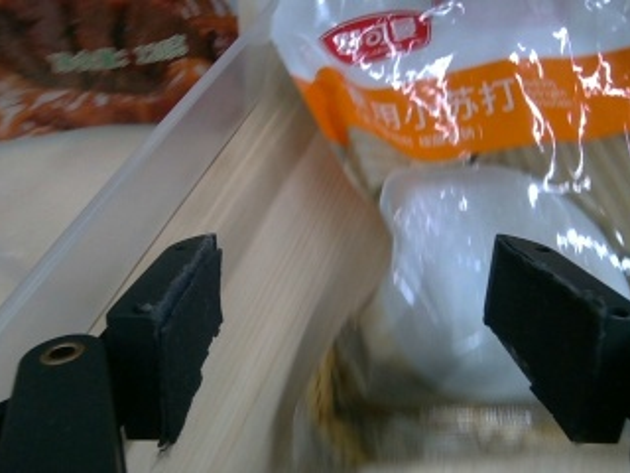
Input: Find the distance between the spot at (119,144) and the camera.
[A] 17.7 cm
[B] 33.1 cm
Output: A
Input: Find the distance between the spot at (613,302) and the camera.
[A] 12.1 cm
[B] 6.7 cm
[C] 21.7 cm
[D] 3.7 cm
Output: B
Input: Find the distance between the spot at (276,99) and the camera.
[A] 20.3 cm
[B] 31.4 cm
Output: A
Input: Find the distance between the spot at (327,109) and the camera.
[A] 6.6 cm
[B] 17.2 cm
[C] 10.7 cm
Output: B
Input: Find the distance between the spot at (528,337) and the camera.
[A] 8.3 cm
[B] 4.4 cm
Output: A
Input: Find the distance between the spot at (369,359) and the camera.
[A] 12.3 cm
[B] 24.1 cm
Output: A
